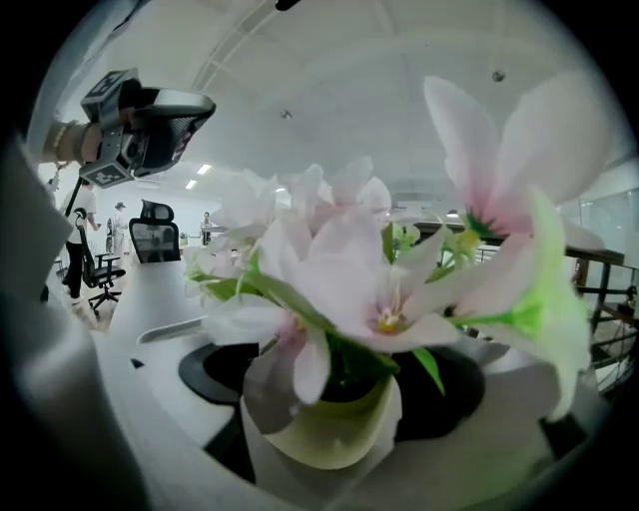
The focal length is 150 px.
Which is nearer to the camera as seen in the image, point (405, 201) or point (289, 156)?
point (289, 156)

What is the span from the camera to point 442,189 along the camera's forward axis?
4.636 metres

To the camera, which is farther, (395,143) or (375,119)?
(395,143)

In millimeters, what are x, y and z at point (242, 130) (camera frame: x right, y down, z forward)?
(-1619, -2520, 2356)

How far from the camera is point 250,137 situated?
8.371 ft

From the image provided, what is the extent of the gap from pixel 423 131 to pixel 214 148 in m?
4.632

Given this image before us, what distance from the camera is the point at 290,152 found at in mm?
3298

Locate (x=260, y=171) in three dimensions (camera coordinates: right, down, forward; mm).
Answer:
(-1507, -2024, 3295)

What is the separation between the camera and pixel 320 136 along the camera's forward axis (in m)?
3.155

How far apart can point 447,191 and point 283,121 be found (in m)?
6.299

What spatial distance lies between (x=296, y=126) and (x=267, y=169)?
4.069ft

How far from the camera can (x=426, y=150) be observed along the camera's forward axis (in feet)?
10.085

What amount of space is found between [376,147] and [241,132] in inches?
131.52

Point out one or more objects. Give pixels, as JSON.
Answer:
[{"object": "cream pot", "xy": [320, 428]}]

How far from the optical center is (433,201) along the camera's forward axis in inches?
210.20

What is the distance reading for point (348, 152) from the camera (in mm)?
3741

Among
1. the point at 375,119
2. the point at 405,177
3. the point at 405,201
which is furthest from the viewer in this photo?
the point at 405,201

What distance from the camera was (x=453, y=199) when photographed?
474.7cm
